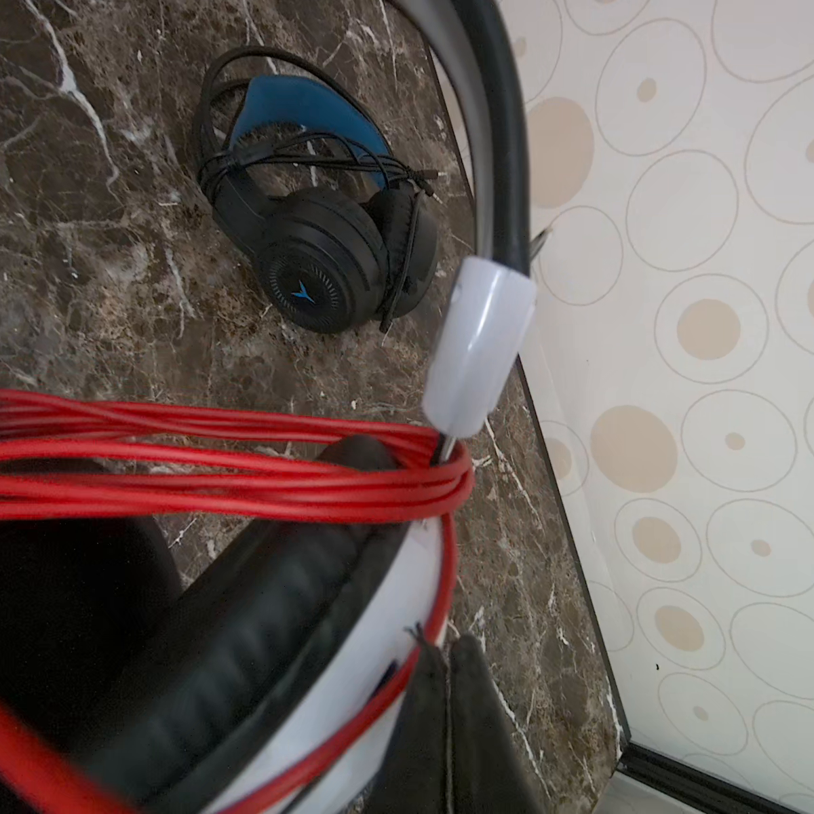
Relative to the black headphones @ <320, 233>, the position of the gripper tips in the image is lower.
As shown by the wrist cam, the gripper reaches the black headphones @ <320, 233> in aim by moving up.
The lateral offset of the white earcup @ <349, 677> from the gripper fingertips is 0.019 metres to the left.
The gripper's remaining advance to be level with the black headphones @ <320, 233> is 0.261 metres.
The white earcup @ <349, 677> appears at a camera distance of 0.090 metres.
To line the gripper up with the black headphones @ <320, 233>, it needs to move 0.083 metres to the left.
